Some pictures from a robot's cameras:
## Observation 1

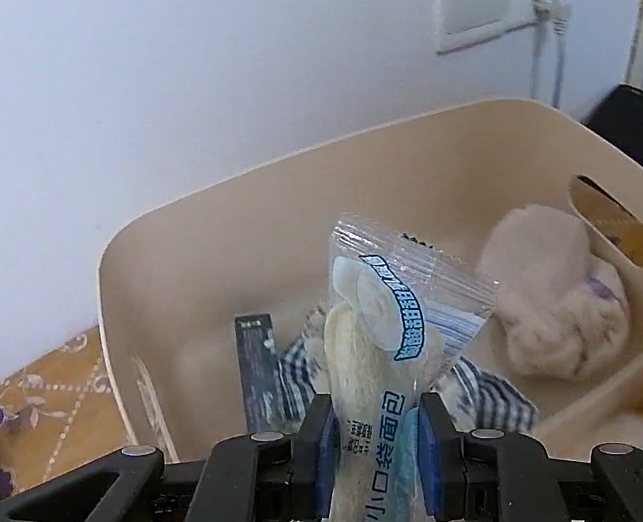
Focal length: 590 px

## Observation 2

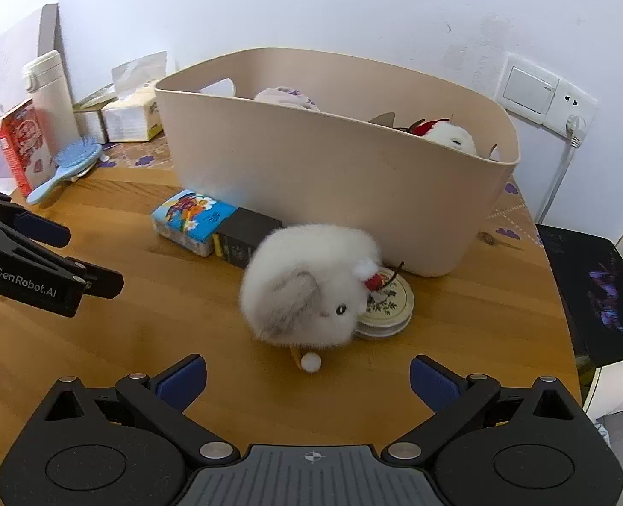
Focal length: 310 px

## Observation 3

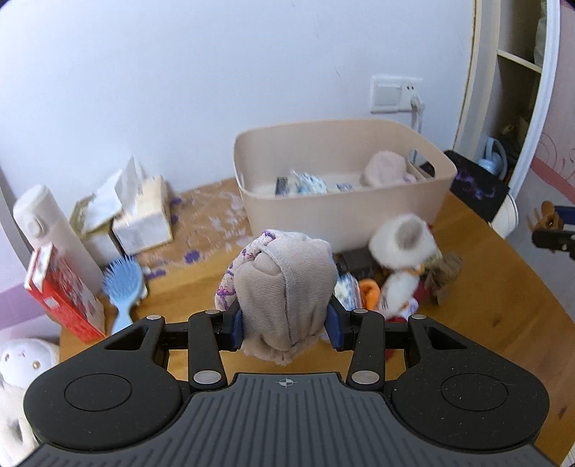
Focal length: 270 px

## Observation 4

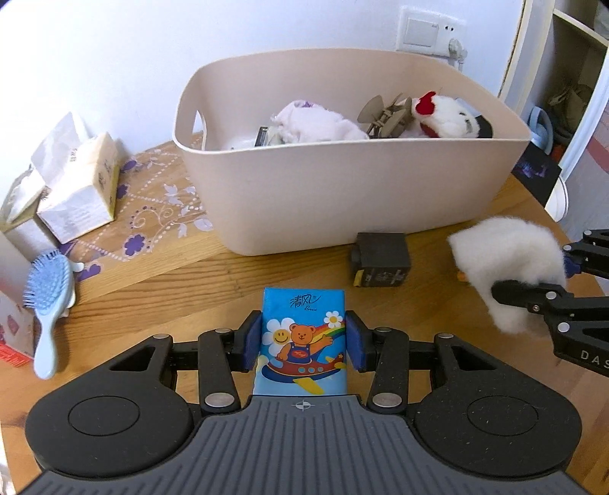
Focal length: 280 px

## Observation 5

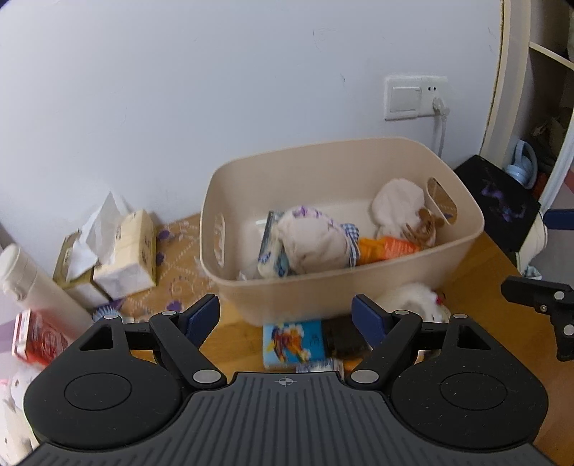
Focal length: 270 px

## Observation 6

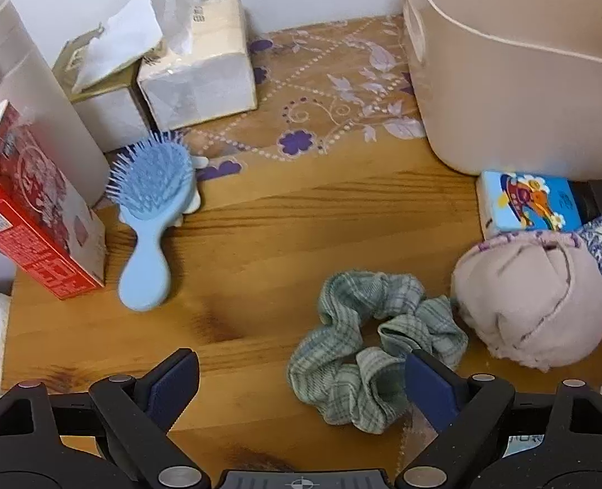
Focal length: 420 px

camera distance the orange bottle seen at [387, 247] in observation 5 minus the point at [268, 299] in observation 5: 2.4in.
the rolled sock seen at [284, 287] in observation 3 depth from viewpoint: 4.6in.
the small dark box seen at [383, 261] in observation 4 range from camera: 8.0in.
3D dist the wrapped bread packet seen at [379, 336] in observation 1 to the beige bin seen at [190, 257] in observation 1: 8.7in.
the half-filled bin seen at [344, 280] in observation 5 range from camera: 8.5in.
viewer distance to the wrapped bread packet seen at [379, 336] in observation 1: 5.3in.
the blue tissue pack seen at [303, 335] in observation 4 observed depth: 5.1in.
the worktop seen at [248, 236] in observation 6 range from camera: 10.5in.
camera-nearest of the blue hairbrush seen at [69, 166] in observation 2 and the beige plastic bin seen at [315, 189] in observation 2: The beige plastic bin.
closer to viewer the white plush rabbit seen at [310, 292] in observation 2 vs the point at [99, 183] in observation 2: The white plush rabbit seen at [310, 292] in observation 2.
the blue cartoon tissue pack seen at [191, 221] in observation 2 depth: 9.7in.
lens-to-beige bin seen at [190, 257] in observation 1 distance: 13.3in.
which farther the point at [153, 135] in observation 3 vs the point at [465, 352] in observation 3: The point at [153, 135] in observation 3.
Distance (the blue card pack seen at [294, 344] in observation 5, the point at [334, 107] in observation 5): 14.5in.
